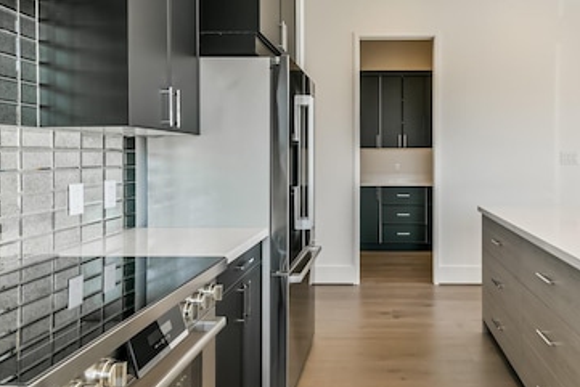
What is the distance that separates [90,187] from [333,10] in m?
3.32

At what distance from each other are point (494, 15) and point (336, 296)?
9.55 ft

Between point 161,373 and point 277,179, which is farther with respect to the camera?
point 277,179

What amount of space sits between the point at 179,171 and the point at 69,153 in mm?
493

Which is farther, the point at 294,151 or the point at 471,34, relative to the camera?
the point at 471,34

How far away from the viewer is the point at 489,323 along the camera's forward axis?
3178 mm

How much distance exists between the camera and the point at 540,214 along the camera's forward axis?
108 inches

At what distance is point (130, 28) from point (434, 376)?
7.14 ft

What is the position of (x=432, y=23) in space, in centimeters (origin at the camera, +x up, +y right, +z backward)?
(159, 133, -467)

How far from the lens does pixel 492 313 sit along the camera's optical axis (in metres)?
3.07

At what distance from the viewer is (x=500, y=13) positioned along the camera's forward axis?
179 inches

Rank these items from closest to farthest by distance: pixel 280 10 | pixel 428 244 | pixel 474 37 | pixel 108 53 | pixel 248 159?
pixel 108 53, pixel 248 159, pixel 280 10, pixel 474 37, pixel 428 244

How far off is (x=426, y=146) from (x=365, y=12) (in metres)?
2.06

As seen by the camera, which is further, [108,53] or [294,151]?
[294,151]

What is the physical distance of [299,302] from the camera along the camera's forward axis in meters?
2.74

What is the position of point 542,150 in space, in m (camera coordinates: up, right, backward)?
(0.40, 2.34, -4.56)

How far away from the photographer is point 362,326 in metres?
3.61

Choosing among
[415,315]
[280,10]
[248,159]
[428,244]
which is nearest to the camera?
[248,159]

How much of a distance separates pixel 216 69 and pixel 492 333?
7.24 ft

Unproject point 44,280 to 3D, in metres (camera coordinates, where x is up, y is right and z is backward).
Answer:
(-0.22, -0.62, -1.51)

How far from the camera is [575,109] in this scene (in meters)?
4.48

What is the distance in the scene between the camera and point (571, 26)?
4430 millimetres

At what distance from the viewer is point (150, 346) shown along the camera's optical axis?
1.22 m
